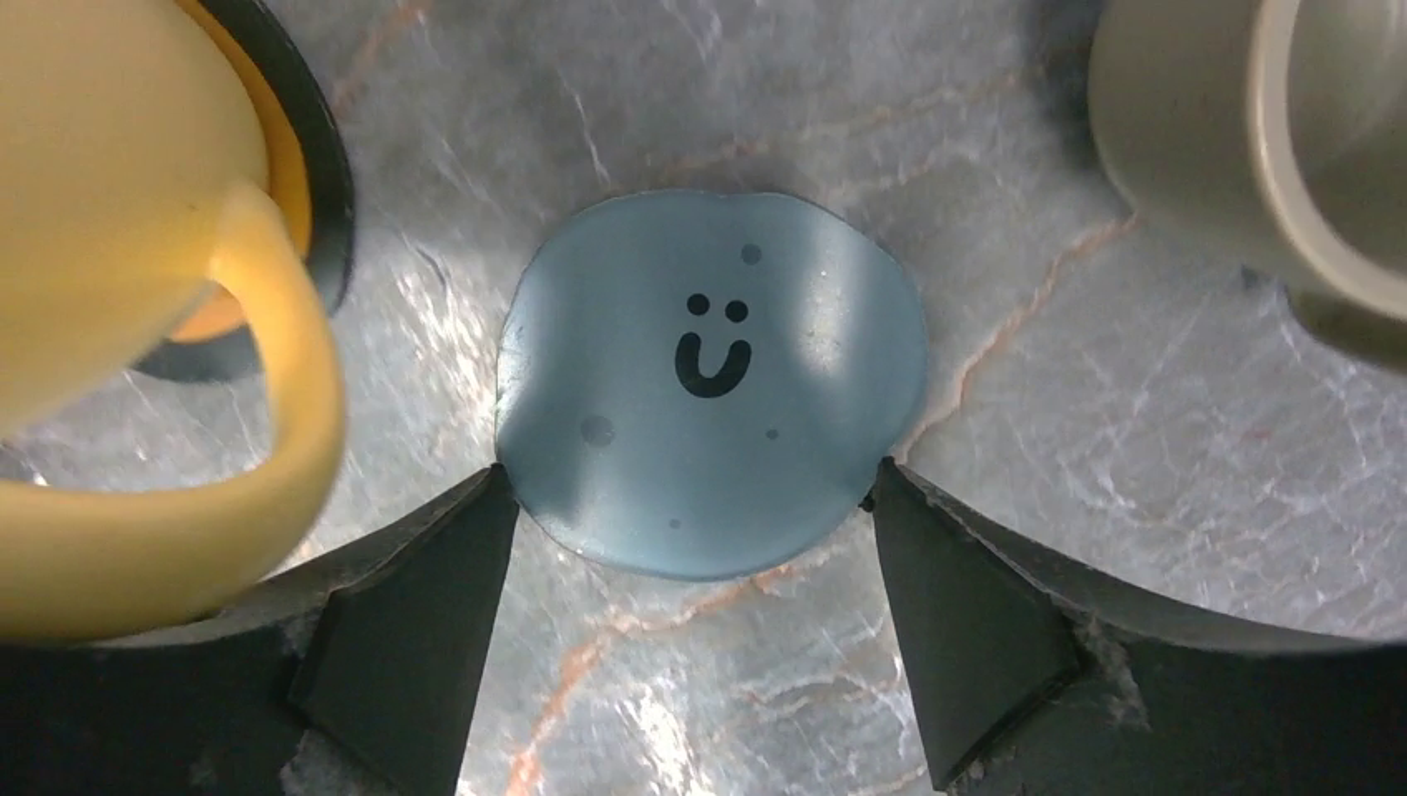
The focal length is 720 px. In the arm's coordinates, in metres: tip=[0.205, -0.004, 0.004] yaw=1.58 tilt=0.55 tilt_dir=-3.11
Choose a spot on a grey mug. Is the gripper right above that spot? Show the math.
Grey mug: at (1263, 135)
Going straight down, the gripper lands at: (692, 481)
Gap right in the picture: about 0.067 m
Gap up in the picture: about 0.066 m
Picture right, in the arm's axes = (cos(yaw), sin(yaw)) = (cos(1.58), sin(1.58)) = (-0.009, 1.000)
Picture up, in the arm's axes = (-sin(yaw), cos(yaw)) = (-1.000, -0.009)
Move = gap right * picture right + gap up * picture up = 0.067 * (-0.009, 1.000) + 0.066 * (-1.000, -0.009) = (-0.067, 0.066) m
Goal = tip + move = (0.205, -0.004) + (-0.067, 0.066) = (0.138, 0.062) m
Length of the move = sqrt((-0.067)^2 + 0.066^2) = 0.094 m
Lined up (within 0.02 m)? 0.094 >= 0.02, so no
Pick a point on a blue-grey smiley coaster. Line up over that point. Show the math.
Blue-grey smiley coaster: at (710, 378)
Going straight down, the gripper lands at: (692, 481)
Gap right in the picture: about 0.004 m
Gap up in the picture: about 0.025 m
Picture right, in the arm's axes = (cos(yaw), sin(yaw)) = (cos(1.58), sin(1.58)) = (-0.009, 1.000)
Picture up, in the arm's axes = (-sin(yaw), cos(yaw)) = (-1.000, -0.009)
Move = gap right * picture right + gap up * picture up = 0.004 * (-0.009, 1.000) + 0.025 * (-1.000, -0.009) = (-0.025, 0.004) m
Goal = tip + move = (0.205, -0.004) + (-0.025, 0.004) = (0.180, 0.000) m
Length of the move = sqrt((-0.025)^2 + 0.004^2) = 0.025 m
Already lined up (within 0.02 m)? 0.025 >= 0.02, so no
